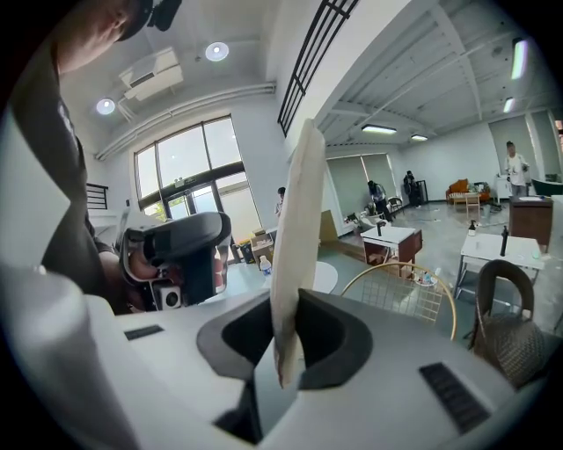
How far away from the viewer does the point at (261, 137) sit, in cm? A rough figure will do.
From where the picture was taken, the point at (261, 137) is about 326 cm away.
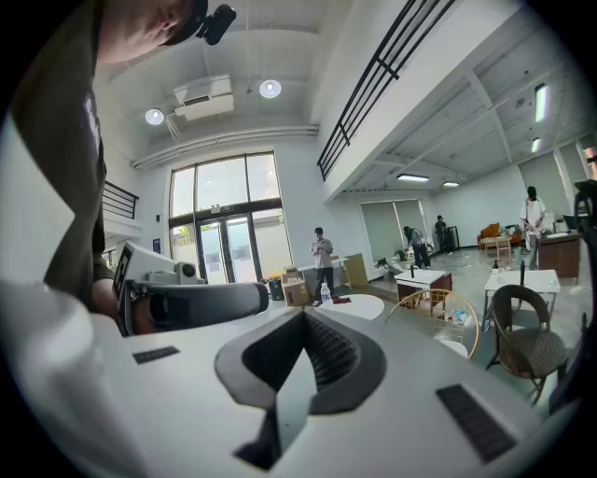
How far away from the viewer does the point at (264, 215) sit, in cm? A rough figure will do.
From where the picture was taken, the point at (264, 215) is about 388 cm away.
